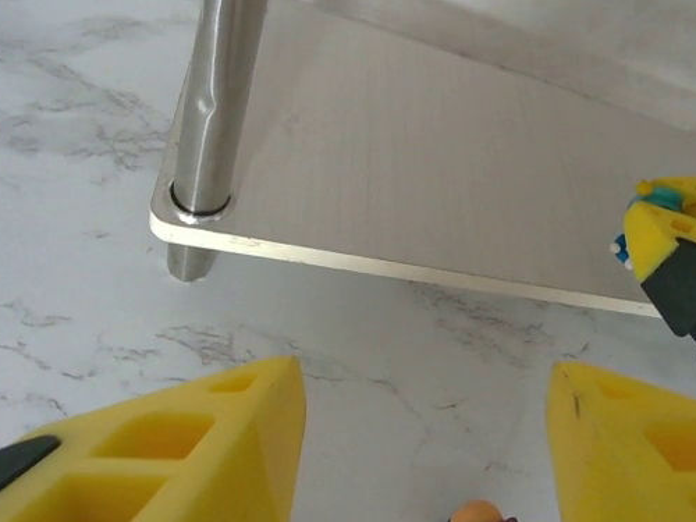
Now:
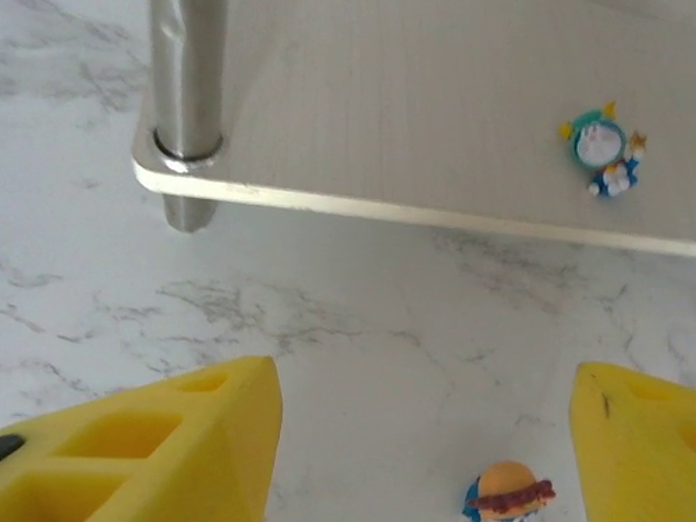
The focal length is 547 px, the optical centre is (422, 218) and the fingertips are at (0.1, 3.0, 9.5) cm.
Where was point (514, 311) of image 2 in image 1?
[484, 363]
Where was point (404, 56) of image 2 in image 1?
[390, 132]
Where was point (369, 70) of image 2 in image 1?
[359, 143]
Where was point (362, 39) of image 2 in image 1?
[354, 116]
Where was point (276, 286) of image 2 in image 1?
[266, 333]
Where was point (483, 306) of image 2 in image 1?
[456, 358]
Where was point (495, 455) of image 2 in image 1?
[465, 496]
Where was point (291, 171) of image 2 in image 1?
[289, 228]
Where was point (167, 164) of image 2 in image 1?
[180, 218]
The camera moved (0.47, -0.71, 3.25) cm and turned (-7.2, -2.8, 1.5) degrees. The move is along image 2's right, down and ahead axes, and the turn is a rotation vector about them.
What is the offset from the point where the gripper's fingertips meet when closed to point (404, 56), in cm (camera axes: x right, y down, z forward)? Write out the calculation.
Match in image 1: (390, 132)
Lens distortion: small
Without the rotation = (390, 132) rotated by (7.2, 2.8, -1.5) degrees = (413, 61)
Parallax in x = 413 - 404 = 9 px, too small to triangulate
Depth by eye ≈ 30.1 cm
Right of the camera = (x - centre x) * depth / focal length = (404 - 422) * 30.1 / 547 = -1.0 cm
Down from the camera = (y - centre y) * depth / focal length = (56 - 218) * 30.1 / 547 = -8.9 cm
Offset = (right, down, depth) - fingertips = (-1.0, -8.9, 30.1) - (0.1, 3.0, 9.5) = (-1.1, -11.9, 20.6) cm
Between the fingers? no
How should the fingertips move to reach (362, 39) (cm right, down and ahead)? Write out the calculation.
Match in image 1: (354, 116)
Lens distortion: small
Without the rotation = (354, 116) rotated by (7.2, 2.8, -1.5) degrees = (376, 45)
Parallax in x = 376 - 362 = 14 px
Pixels from centre = 376 - 422 = -46 px
Depth = (focal length * move right - pixels from centre * move ahead) / parallax = (547 * 0.47 - (-46) * 3.25) / 14 = (257.09 - (-149.5)) / 14 = 406.59 / 14 = 29.0 cm
Right of the camera = (x - centre x) * depth / focal length = (362 - 422) * 29.0 / 547 = -3.2 cm
Down from the camera = (y - centre y) * depth / focal length = (39 - 218) * 29.0 / 547 = -9.5 cm
Offset = (right, down, depth) - fingertips = (-3.2, -9.5, 29.0) - (0.1, 3.0, 9.5) = (-3.3, -12.5, 19.5) cm
Between the fingers? no
